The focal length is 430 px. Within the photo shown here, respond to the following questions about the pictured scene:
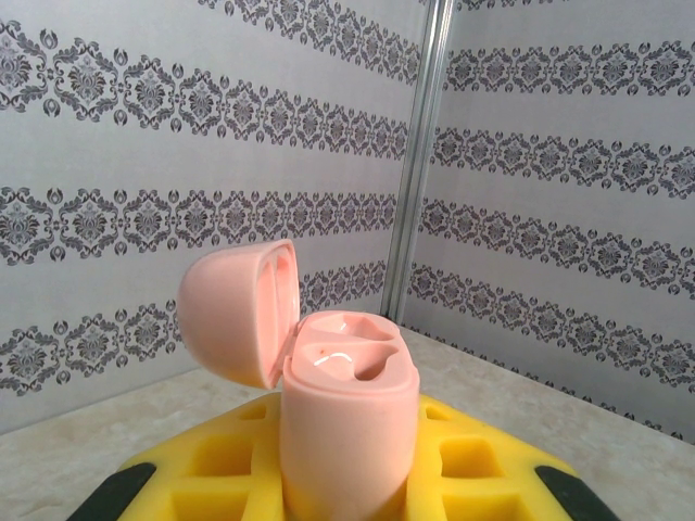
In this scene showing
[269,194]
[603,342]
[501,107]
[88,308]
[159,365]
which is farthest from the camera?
[501,107]

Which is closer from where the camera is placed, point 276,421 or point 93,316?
point 276,421

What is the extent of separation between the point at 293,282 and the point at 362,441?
1.81 inches

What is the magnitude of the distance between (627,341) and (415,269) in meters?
0.380

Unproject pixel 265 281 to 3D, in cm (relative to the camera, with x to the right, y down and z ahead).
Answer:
(-1.4, 0.3, 8.0)

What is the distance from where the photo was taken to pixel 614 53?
0.618 meters

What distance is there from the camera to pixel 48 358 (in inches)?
16.75

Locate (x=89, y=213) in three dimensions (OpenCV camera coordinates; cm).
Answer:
(-25.0, -5.1, 42.2)

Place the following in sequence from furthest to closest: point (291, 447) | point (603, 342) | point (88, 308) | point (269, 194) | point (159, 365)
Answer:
1. point (603, 342)
2. point (269, 194)
3. point (159, 365)
4. point (88, 308)
5. point (291, 447)

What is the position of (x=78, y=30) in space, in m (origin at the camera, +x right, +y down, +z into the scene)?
(-0.234, -0.209, 0.378)

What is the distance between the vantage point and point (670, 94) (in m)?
0.583

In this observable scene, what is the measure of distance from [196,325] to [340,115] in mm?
641

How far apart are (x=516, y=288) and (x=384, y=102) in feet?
1.303

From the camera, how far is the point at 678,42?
57.2cm

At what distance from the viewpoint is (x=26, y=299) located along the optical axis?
1.308 ft

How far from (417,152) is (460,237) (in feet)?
0.596

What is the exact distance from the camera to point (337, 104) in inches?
25.65

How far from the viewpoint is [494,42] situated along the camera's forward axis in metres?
0.723

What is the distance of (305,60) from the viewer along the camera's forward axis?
582 mm

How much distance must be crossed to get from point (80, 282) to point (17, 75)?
19.4 cm

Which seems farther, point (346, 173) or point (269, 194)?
point (346, 173)

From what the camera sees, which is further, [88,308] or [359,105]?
[359,105]

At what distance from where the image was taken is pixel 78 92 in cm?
39.0
